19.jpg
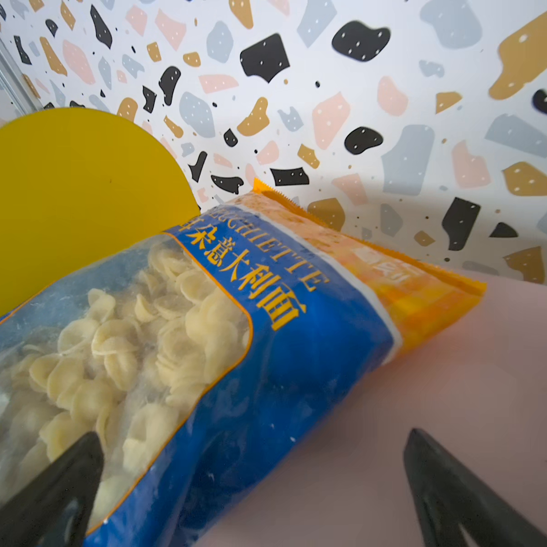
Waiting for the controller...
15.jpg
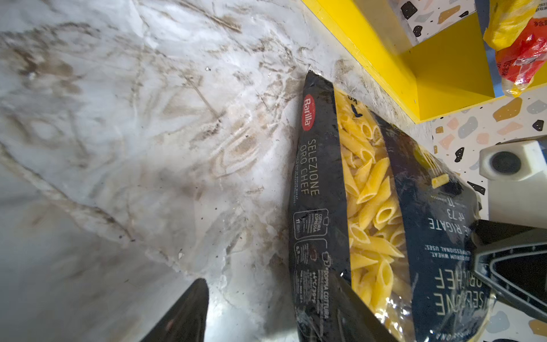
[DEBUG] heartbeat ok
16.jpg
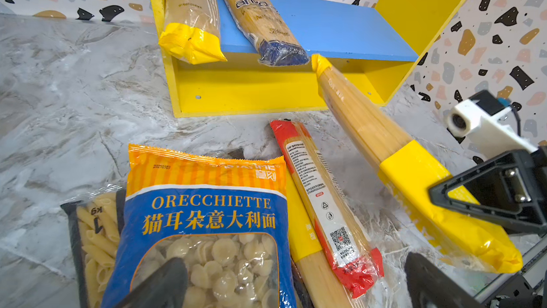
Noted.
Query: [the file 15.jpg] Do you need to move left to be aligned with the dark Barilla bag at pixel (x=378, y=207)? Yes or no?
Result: No
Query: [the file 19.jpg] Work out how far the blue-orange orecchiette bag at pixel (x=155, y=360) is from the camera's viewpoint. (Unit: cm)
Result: 13.1 cm
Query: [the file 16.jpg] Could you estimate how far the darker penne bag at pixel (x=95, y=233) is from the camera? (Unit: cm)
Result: 23.6 cm
